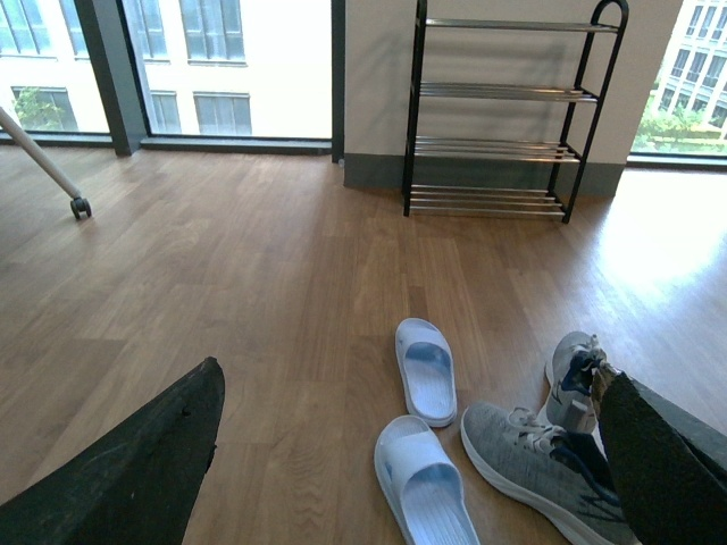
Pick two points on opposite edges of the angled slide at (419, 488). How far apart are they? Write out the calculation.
True size ≈ 9.9 cm
Edge pixels: (388, 503), (458, 471)
Size in the image = √((458 - 388)² + (503 - 471)²) = 77 px
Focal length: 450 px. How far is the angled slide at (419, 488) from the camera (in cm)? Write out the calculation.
Depth = focal length · true size / size in the image = 450 · 9.9 / 77 = 57.9 cm
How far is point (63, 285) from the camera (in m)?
1.028
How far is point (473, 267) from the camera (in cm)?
108.8
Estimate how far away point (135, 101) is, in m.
1.881
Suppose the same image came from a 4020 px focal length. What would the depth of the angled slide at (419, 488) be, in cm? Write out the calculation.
Depth = focal length · true size / size in the image = 4020 · 9.9 / 77 = 516.9 cm
